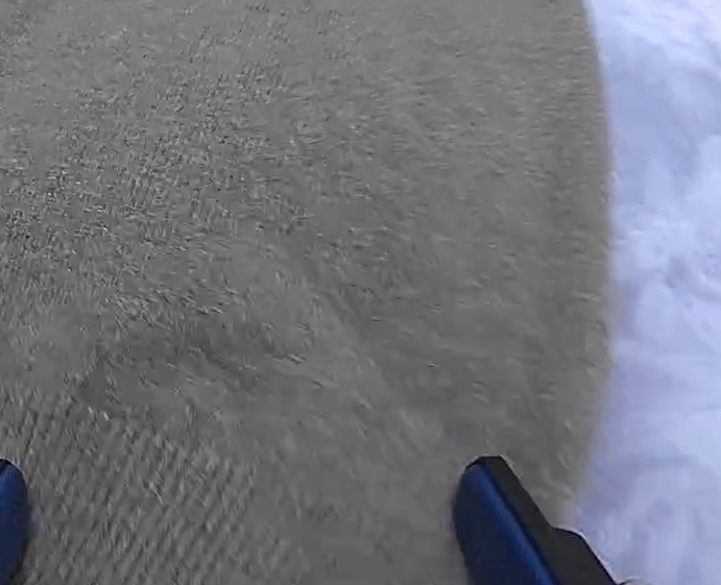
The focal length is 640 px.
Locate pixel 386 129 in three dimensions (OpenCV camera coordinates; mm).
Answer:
(8, -44, 173)

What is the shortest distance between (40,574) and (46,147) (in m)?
0.112

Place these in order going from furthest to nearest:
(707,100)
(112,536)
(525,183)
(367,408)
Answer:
(707,100)
(525,183)
(367,408)
(112,536)

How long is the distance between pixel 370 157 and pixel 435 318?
4.8 cm

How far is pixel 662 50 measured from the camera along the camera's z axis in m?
0.212

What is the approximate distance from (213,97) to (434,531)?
0.127m

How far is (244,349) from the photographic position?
138 mm

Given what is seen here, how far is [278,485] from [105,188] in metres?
0.087

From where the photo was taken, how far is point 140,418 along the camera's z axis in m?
0.127

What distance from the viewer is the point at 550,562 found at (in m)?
0.089

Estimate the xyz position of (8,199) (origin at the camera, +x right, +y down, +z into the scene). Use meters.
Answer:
(-0.090, -0.025, 0.147)

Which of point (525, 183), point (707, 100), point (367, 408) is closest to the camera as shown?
point (367, 408)

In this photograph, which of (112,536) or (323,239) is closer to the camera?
(112,536)

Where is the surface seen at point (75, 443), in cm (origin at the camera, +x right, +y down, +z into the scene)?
(-5.8, 3.2, 12.2)

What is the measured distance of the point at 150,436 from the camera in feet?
0.411

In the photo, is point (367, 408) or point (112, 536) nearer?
point (112, 536)

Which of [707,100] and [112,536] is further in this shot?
[707,100]

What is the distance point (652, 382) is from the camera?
0.150 metres

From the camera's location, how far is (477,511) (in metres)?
0.114

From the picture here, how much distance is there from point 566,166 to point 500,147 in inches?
0.79

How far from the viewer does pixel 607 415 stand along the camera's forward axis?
0.474 ft

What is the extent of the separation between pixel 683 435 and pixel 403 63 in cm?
13.1

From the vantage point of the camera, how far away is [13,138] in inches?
6.19
